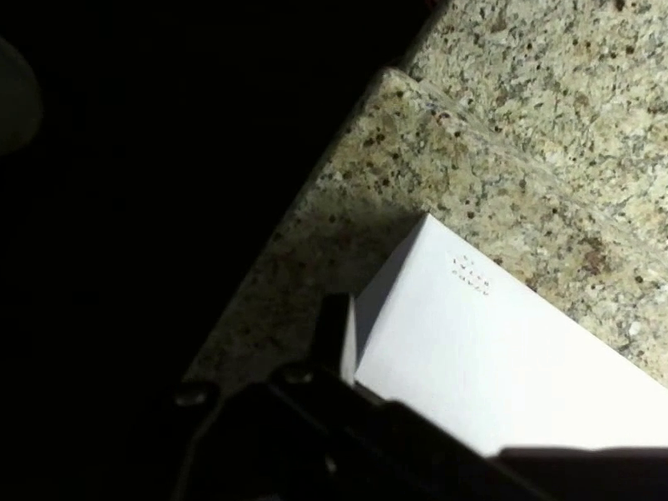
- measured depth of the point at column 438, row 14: 0.576 metres
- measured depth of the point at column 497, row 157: 0.496 metres
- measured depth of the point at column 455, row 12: 0.568 metres
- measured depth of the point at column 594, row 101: 0.561 metres
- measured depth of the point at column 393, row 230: 0.547 metres
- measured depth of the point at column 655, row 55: 0.531 metres
